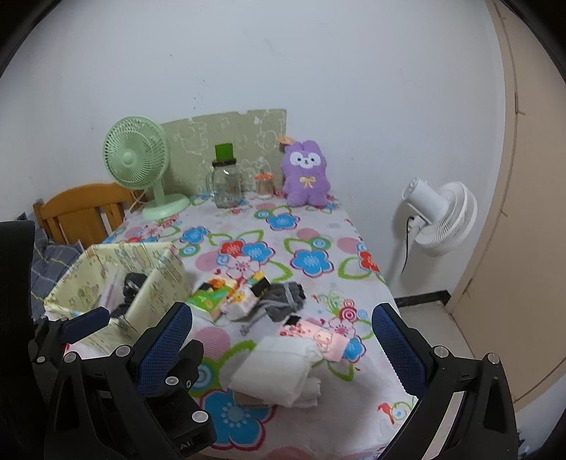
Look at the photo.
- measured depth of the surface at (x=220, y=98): 57.0 cm
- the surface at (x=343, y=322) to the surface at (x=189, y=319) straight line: 23.7 cm
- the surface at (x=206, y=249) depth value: 44.8 cm
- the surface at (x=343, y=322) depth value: 28.5 cm
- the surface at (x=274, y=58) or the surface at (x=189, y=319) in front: the surface at (x=189, y=319)
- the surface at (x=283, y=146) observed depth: 66.5 cm
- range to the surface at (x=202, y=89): 54.6 cm
